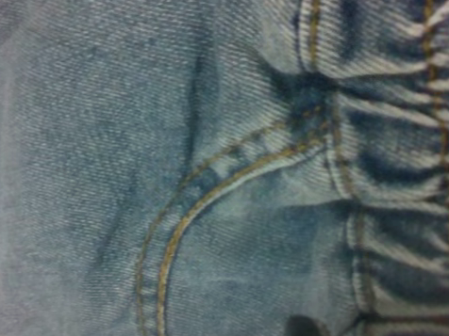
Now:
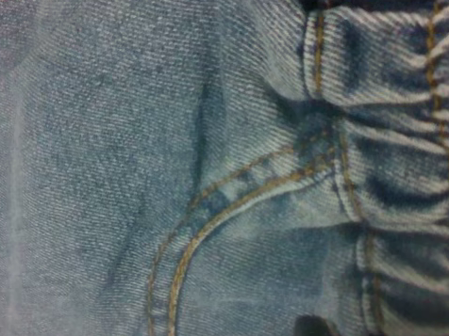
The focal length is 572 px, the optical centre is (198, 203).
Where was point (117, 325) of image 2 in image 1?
[106, 304]
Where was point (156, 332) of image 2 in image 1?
[145, 312]
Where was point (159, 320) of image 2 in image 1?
[149, 300]
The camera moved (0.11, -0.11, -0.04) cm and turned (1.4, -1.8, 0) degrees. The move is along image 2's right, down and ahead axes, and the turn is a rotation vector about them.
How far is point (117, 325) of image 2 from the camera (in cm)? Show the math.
Same point in image 1: (106, 304)
Lens distortion: small
Without the rotation = (106, 304) rotated by (-1.4, 1.8, 0) degrees = (124, 318)
Shift in x = 124 − 117 = 7 px, too small to triangulate
Depth ≈ 16.6 cm
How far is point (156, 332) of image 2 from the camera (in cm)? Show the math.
Same point in image 1: (145, 312)
Lens distortion: small
Without the rotation = (145, 312) rotated by (-1.4, 1.8, 0) degrees = (163, 326)
Shift in x = 163 − 156 = 7 px, too small to triangulate
Depth ≈ 16.2 cm
